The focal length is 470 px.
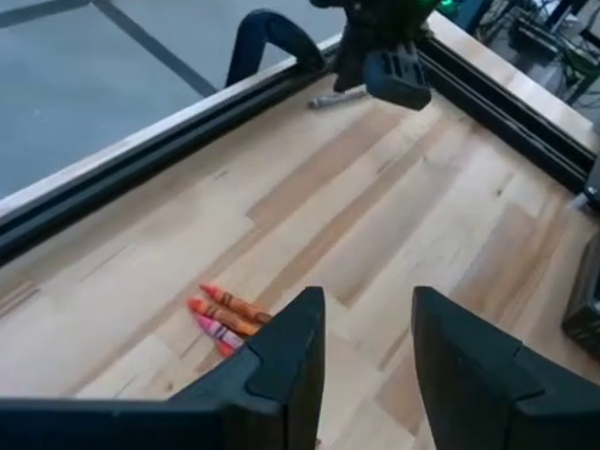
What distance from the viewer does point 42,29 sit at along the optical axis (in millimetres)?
1719

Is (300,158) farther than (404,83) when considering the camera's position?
Yes

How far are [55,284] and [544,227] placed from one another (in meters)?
0.454

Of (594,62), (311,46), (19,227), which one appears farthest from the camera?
(594,62)

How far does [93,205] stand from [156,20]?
184.8 cm

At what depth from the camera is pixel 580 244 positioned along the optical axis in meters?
0.479

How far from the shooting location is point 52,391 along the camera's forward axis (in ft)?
0.889

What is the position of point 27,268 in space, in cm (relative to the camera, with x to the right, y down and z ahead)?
(-17.4, 2.8, 30.7)

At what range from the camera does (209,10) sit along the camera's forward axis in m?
2.091

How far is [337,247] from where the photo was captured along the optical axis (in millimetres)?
387

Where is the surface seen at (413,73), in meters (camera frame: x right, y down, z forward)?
(0.090, -0.120, 0.365)

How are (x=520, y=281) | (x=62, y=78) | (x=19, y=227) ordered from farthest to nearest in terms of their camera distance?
(x=62, y=78) → (x=520, y=281) → (x=19, y=227)

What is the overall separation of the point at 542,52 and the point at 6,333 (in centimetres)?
260.3

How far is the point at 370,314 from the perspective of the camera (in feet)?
1.174

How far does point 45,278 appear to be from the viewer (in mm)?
306

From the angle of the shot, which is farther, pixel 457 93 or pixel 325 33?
pixel 325 33

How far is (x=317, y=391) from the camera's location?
0.082 metres

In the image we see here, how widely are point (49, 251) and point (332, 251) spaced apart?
0.671ft

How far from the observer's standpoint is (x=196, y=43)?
1.929 m

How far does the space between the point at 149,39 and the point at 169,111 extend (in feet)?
1.351

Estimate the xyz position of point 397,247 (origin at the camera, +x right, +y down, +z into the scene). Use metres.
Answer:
(0.086, 0.020, 0.405)

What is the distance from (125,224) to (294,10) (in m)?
2.227
